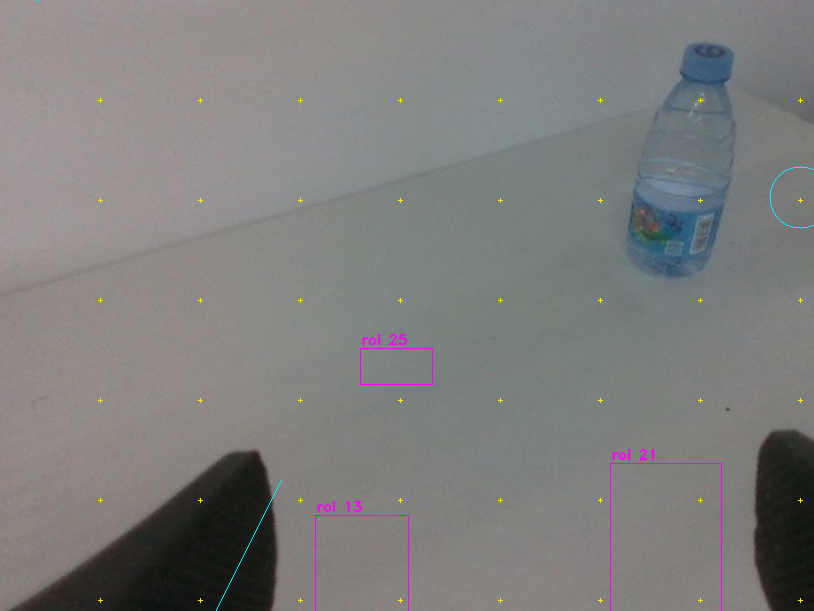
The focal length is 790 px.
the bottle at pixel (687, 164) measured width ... 61 millimetres
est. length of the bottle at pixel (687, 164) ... 165 millimetres
